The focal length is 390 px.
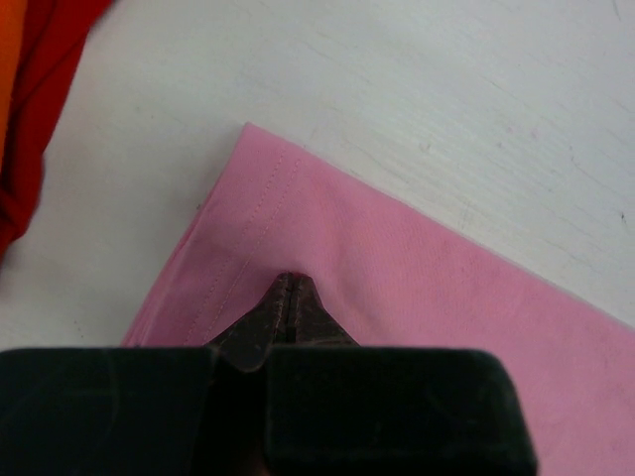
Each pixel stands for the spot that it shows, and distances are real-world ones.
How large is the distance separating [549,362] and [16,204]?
0.222 meters

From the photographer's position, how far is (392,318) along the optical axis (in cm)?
16.1

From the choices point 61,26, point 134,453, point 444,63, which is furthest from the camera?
point 444,63

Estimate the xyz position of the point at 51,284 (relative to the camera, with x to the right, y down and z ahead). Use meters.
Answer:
(-0.099, 0.016, 0.147)

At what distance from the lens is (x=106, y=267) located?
0.149 m

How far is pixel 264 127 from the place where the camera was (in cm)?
15.3

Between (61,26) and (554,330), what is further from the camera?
(554,330)

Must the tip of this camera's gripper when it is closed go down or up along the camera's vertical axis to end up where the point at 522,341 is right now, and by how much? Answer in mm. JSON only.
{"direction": "down", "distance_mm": 26}

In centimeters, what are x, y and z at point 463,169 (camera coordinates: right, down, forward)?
(6.3, -3.0, 16.0)

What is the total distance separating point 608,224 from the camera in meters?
0.165

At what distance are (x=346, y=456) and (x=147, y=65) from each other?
0.160 meters

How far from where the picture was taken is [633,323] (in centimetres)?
16.7

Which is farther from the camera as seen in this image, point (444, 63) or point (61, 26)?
point (444, 63)

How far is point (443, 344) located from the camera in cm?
16.3

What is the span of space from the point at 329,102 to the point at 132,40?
0.080 metres

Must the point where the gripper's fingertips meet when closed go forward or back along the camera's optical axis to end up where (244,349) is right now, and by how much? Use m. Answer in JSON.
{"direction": "back", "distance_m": 0.070}

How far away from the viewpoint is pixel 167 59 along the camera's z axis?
0.150 metres

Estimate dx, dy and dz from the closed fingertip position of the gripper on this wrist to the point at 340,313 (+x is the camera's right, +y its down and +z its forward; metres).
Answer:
(0.018, 0.013, 0.010)

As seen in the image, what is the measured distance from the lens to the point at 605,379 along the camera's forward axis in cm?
16.9

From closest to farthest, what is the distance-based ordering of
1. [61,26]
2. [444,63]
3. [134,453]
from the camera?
1. [134,453]
2. [61,26]
3. [444,63]

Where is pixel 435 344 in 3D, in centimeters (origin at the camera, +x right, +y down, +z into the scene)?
(5.2, 4.3, 16.3)

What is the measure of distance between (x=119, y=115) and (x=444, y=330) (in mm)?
156

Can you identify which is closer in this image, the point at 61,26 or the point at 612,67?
the point at 61,26

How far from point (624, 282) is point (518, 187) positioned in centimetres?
6.3

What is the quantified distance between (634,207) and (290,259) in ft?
0.492

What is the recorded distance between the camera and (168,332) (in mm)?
153

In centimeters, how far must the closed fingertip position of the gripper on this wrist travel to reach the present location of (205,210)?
4.6
